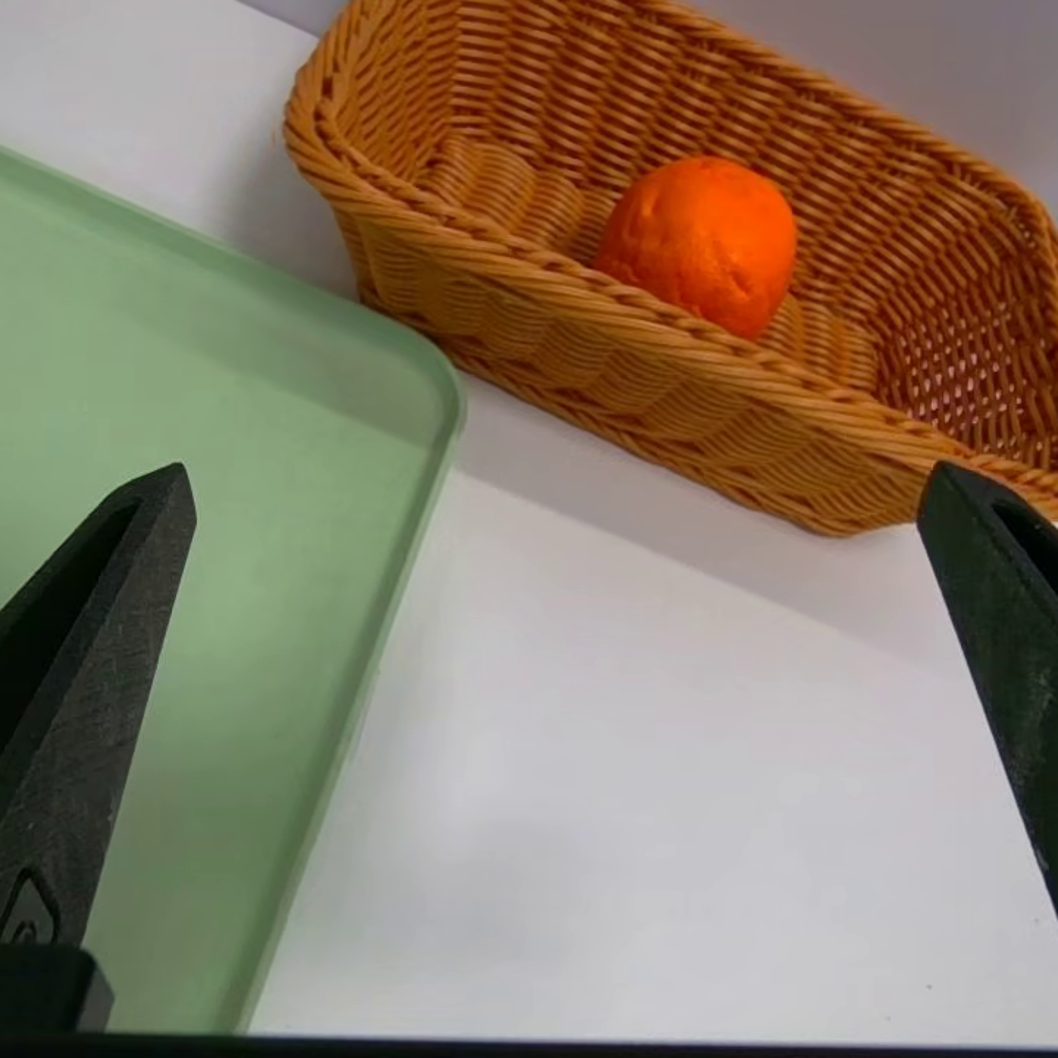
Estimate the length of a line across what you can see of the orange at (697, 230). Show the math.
Actual size ≈ 6.6 cm
Edge pixels: (624, 197), (791, 273)
Apparent size = sqrt((791 - 624)^2 + (273 - 197)^2) = 183 px
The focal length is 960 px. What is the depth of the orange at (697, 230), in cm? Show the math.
Depth = focal length * actual size / apparent size = 960 * 6.6 / 183 = 34.6 cm
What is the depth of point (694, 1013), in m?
0.270
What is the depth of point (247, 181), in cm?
38.4
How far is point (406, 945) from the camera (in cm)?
25.5
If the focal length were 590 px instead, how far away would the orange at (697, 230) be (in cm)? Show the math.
Depth = focal length * actual size / apparent size = 590 * 6.6 / 183 = 21.3 cm
